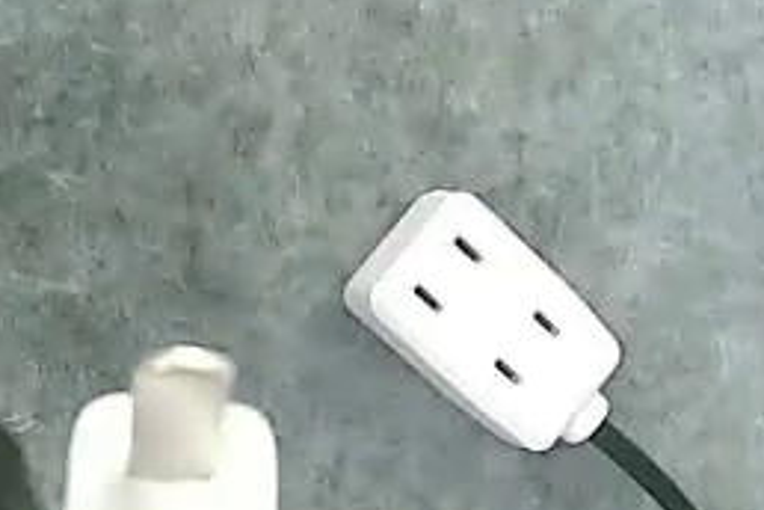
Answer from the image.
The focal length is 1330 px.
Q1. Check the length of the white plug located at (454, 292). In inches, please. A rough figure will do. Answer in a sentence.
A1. The span of the white plug located at (454, 292) along its longest direction is 2 in.

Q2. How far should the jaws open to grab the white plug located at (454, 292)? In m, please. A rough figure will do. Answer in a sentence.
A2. To fit around the white plug located at (454, 292), the fingers should spread 0.03 m.

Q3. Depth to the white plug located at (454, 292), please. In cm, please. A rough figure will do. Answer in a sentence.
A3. The distance from the camera to the white plug located at (454, 292) is 25 cm.

